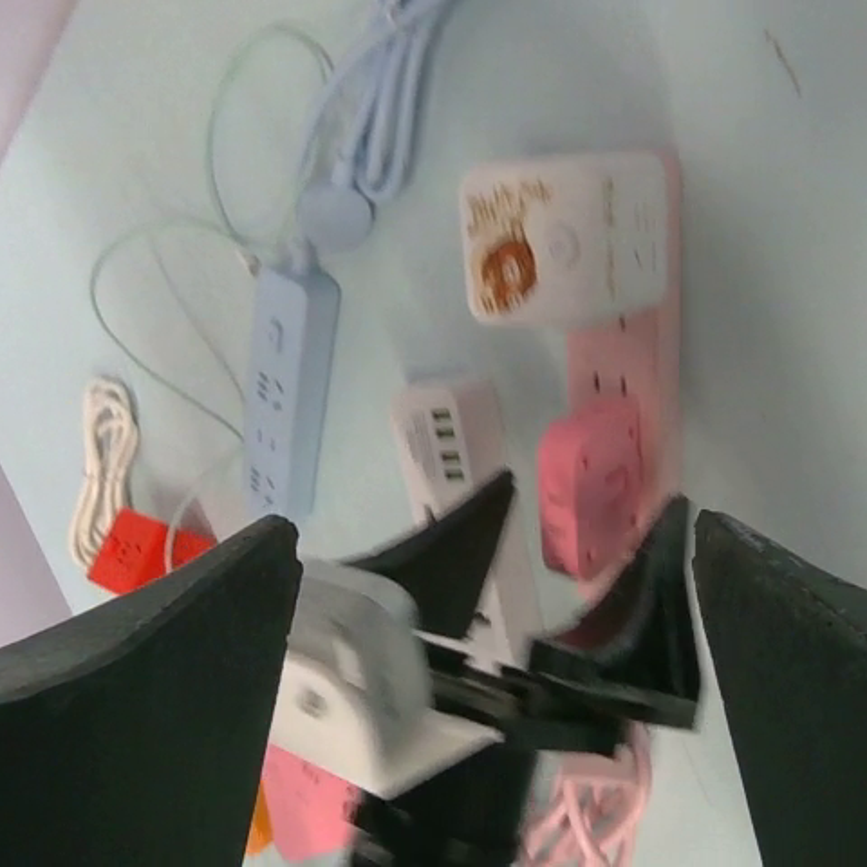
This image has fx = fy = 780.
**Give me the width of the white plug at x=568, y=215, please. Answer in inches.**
2.1 inches

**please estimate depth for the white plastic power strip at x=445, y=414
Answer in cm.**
38.7 centimeters

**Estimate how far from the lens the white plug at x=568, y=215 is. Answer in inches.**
9.9 inches

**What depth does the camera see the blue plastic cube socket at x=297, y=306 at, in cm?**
43.5 centimeters

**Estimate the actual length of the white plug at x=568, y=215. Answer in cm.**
7.7 centimeters

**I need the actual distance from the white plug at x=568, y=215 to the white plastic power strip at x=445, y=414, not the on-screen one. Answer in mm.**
155 millimeters

